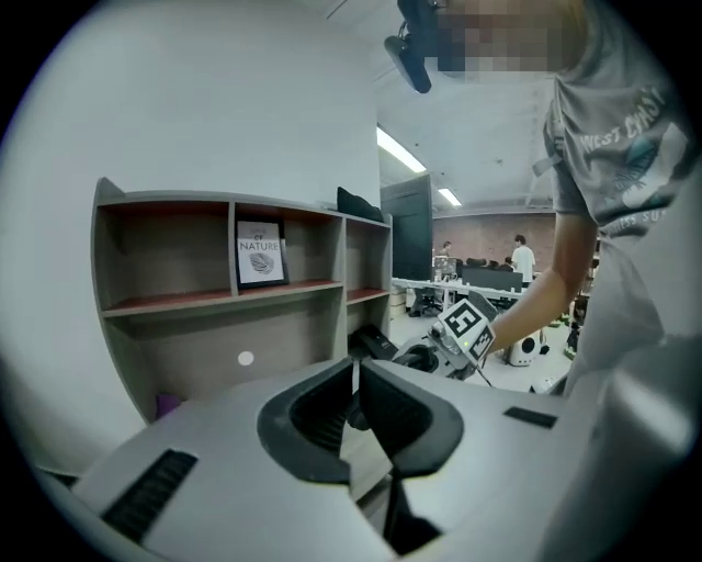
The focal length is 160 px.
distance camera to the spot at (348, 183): 65.3 centimeters
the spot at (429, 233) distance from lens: 98.2 centimeters
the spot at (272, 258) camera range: 45.3 centimeters
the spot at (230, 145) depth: 34.0 centimeters
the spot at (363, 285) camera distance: 77.3 centimeters
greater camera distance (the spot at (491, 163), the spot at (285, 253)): the spot at (491, 163)
